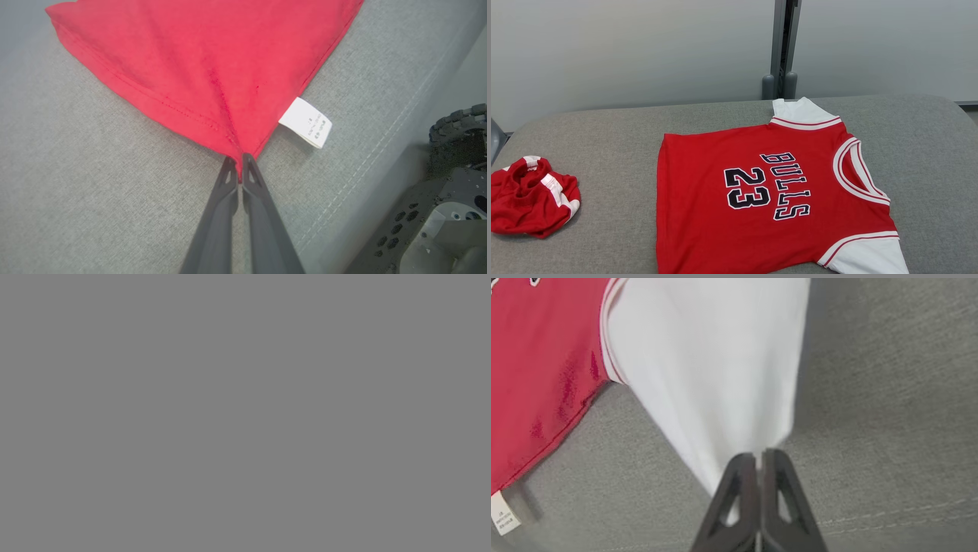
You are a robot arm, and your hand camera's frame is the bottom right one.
the camera and the point at (677, 357) less than 26 centimetres apart? Reply YES or NO.
YES

What's the z-distance of the white sleeve @ (724, 331) from the camera?
15.2 centimetres

What distance separates the point at (844, 301) from the camera?
13.6 centimetres

how far away is the point at (709, 292) from the camera in this shot
15.7 centimetres

how far away is the point at (947, 288) from the camera in this shot
11.5 centimetres

I want to know how far the point at (594, 386) is from the camera.
23.9 centimetres

